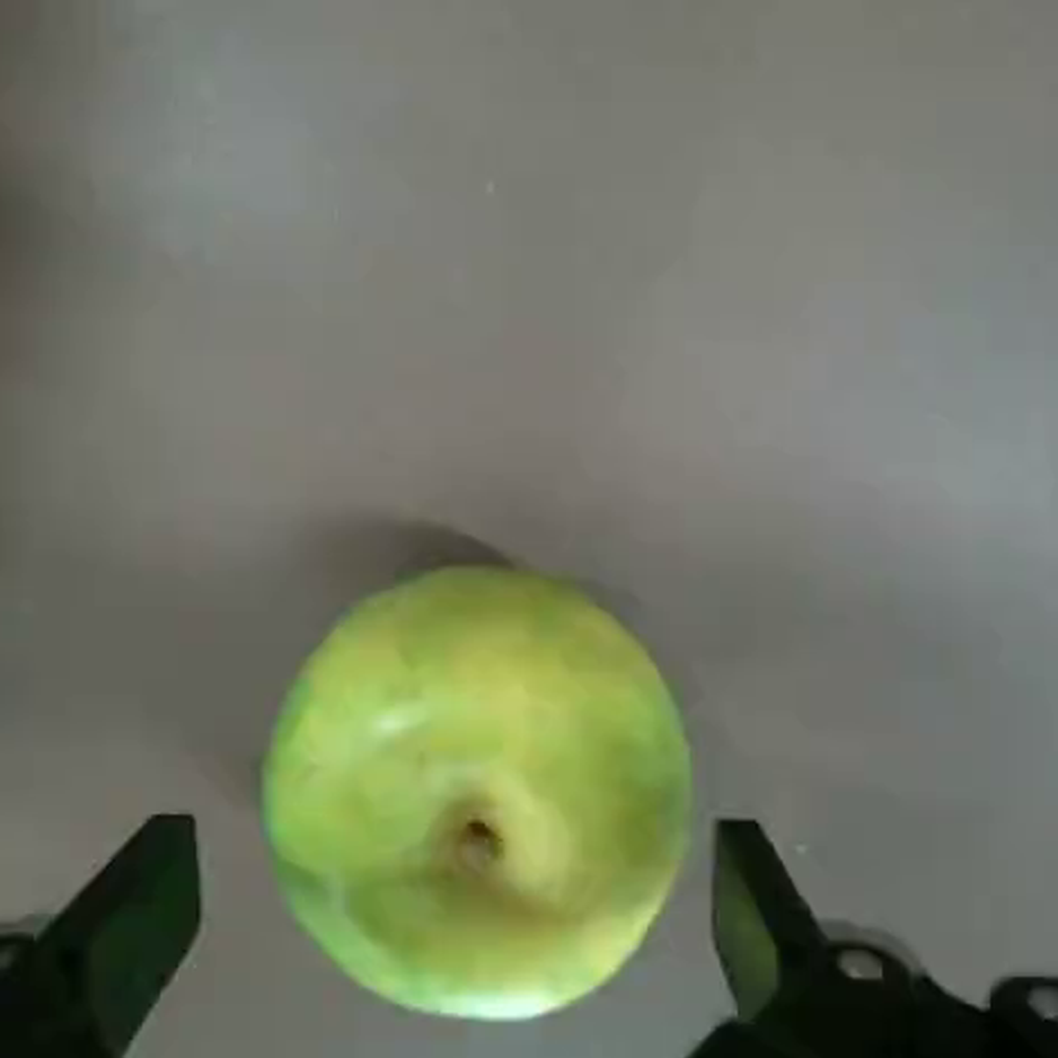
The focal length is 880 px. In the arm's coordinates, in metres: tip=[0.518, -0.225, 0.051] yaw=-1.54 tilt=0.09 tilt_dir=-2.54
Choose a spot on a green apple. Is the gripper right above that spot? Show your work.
Green apple: pixel (474, 770)
Going straight down, the gripper lands at: (460, 830)
Gap right in the picture ≈ 0.003 m
Gap up in the picture ≈ 0.018 m
Picture right, in the arm's axes = (cos(yaw), sin(yaw)) = (cos(-1.54), sin(-1.54)) = (0.031, -1.000)
Picture up, in the arm's axes = (-sin(yaw), cos(yaw)) = (1.000, 0.031)
Move = gap right * picture right + gap up * picture up = 0.003 * (0.031, -1.000) + 0.018 * (1.000, 0.031) = (0.018, -0.002) m
New position = tip + move = (0.518, -0.225) + (0.018, -0.002) = (0.536, -0.227) m
Distance to move = sqrt(0.018^2 + (-0.002)^2) = 0.018 m
Lined up (within 0.02 m)? 0.018 < 0.02, so yes
